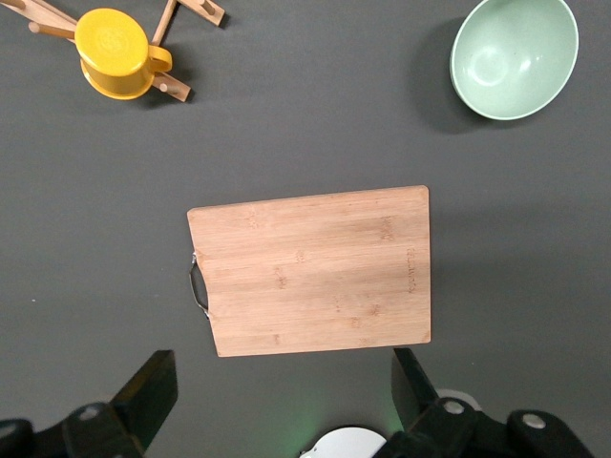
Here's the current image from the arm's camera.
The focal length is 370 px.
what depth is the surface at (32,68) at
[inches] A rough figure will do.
19 inches.

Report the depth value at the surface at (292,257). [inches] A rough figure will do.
21 inches.

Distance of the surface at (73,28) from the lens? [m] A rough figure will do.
0.42 meters.

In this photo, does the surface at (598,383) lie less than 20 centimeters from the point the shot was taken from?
No.

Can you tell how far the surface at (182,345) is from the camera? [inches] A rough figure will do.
23 inches.

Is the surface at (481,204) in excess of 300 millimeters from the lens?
Yes.

